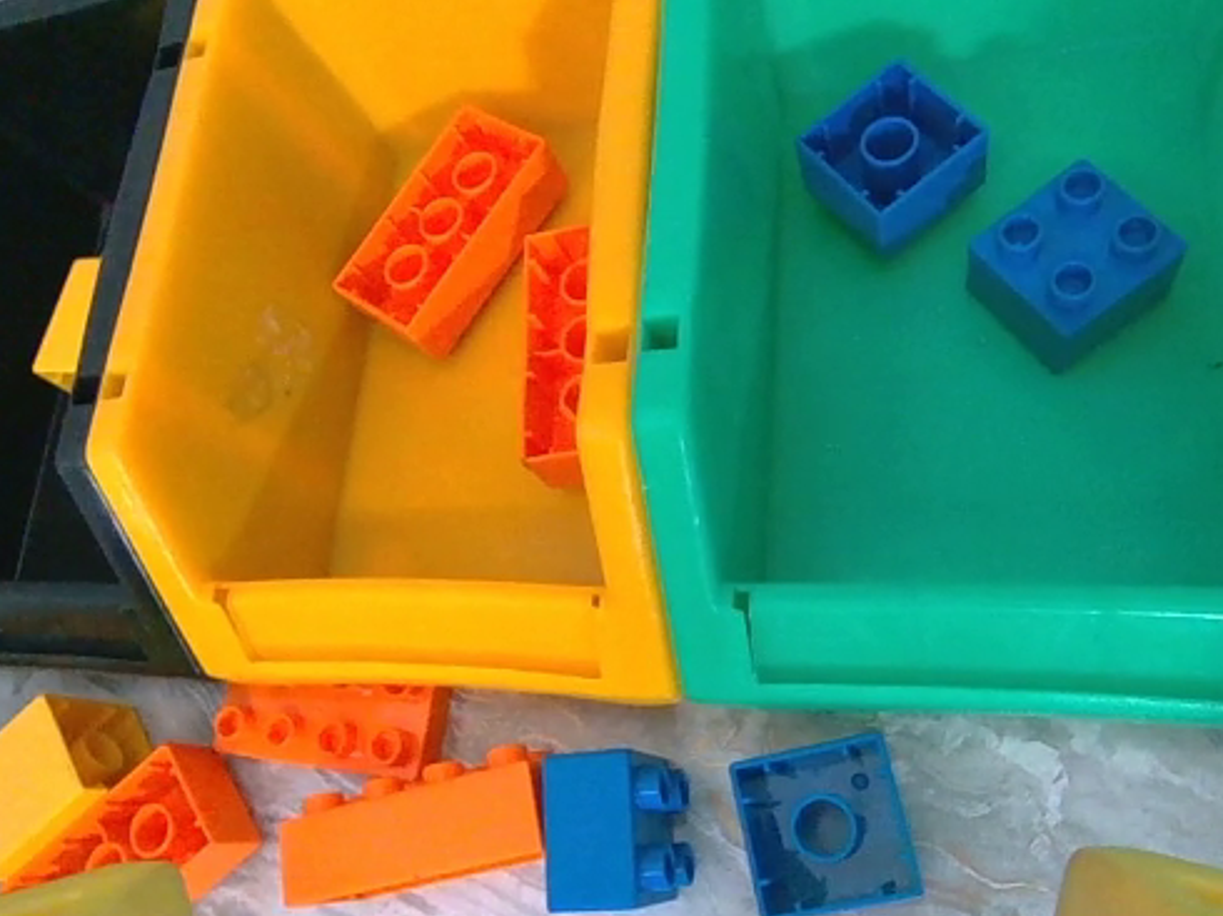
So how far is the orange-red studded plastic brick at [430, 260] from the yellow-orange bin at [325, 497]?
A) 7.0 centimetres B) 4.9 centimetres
A)
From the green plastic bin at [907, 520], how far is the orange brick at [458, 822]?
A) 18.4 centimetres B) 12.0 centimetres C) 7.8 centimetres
B)
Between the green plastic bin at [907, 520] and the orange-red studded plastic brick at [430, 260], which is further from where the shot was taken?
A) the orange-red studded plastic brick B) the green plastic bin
A)
